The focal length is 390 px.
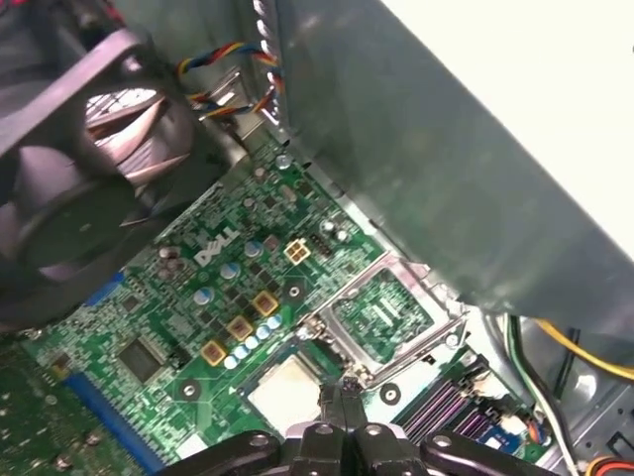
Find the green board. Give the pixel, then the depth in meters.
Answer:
(198, 297), 0.204 meters

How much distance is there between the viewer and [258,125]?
7.41 inches

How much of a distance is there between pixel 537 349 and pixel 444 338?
63mm

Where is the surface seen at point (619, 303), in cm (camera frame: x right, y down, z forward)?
(6.8, 1.4, 8.7)

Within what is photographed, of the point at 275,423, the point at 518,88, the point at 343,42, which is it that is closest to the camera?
the point at 518,88

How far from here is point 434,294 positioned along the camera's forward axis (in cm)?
19.8

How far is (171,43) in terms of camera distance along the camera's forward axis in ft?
0.42

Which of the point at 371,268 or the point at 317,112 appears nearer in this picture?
the point at 317,112

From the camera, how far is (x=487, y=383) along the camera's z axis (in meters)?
0.20

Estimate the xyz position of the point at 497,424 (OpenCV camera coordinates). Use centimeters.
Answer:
(9.0, 9.1, 19.4)

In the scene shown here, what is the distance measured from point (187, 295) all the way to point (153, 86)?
141 mm

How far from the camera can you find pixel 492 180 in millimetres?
91

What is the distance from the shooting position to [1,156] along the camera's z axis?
6.9cm

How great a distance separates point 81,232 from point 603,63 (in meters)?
0.13

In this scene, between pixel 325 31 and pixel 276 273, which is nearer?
pixel 325 31

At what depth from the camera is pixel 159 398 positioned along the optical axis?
0.20m

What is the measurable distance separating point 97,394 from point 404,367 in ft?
0.53

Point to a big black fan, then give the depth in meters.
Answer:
[59, 198], 0.097 meters

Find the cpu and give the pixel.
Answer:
[285, 394]

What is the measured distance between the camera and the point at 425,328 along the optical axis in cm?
20.3
